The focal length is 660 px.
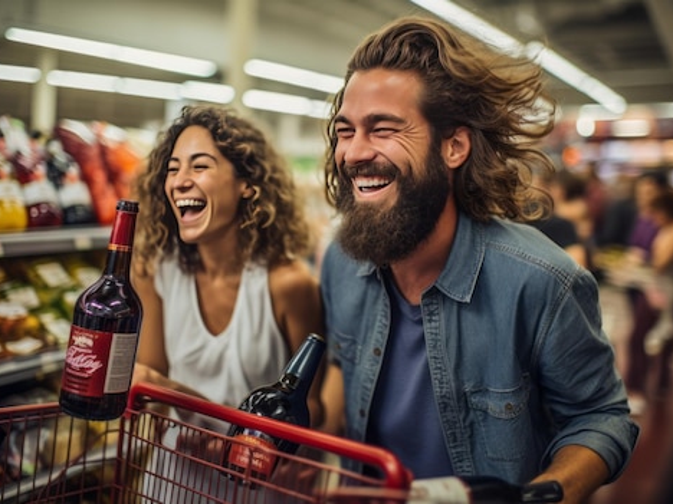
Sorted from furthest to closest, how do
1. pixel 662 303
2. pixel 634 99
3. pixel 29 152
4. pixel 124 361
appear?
pixel 634 99 → pixel 662 303 → pixel 29 152 → pixel 124 361

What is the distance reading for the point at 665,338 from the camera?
268 inches

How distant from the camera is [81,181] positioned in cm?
297

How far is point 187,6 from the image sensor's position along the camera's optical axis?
6.75 m

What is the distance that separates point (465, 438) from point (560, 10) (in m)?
12.5

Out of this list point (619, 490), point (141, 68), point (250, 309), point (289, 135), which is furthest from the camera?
point (289, 135)

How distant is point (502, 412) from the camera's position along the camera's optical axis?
158cm

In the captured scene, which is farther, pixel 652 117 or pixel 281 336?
pixel 652 117

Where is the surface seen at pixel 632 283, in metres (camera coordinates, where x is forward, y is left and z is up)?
(6.13, -2.71, -0.29)

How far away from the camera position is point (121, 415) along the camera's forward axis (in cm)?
145

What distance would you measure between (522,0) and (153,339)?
38.7 feet

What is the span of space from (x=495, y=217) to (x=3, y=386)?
2256mm

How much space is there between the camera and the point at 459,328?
1609mm

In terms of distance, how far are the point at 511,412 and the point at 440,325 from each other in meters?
0.26

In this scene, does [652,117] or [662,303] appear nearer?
[662,303]

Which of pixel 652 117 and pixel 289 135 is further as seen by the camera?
pixel 652 117

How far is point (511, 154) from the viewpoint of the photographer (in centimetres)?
167

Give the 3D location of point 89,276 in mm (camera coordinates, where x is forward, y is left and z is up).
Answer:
(3090, 1173, -116)

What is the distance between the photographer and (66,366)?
1.38 meters

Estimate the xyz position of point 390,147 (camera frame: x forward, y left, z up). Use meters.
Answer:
(1.49, -0.12, 0.24)

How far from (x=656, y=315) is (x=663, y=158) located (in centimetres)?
1420

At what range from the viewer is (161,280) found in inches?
78.3

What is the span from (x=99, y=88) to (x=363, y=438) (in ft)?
12.6
